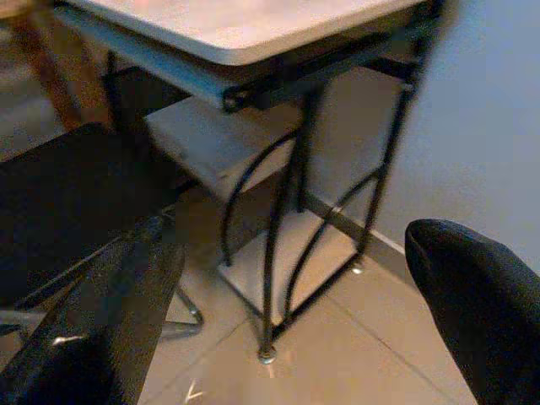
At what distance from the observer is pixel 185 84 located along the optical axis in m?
0.38

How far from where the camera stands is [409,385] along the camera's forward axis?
2.470 feet

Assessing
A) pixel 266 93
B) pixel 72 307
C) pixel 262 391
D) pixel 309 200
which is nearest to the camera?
pixel 72 307

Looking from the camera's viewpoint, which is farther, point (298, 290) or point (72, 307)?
point (298, 290)

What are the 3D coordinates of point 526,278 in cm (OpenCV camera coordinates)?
(5.0, 1.5, 6.7)

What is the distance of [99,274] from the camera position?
0.07 metres

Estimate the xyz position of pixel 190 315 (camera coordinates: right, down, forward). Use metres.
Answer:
(-0.205, 0.303, 0.899)

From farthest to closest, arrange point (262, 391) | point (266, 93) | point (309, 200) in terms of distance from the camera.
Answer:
point (309, 200), point (262, 391), point (266, 93)

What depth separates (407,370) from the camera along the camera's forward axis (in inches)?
30.36

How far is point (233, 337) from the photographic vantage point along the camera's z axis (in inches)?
33.59

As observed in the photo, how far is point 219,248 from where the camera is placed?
40.89 inches

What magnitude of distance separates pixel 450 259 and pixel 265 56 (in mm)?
262

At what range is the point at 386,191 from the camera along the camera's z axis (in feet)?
2.68

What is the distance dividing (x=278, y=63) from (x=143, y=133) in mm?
718

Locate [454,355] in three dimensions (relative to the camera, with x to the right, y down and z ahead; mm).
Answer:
(44, 37, 82)

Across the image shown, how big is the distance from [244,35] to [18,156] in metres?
0.73

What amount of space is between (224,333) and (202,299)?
11.3 centimetres

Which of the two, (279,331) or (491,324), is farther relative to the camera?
(279,331)

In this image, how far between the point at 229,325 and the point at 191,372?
0.443 feet

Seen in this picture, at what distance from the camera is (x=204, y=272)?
38.53 inches

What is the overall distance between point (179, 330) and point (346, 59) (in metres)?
0.75

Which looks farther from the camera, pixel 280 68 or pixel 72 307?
pixel 280 68

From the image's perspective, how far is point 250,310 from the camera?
0.89 metres
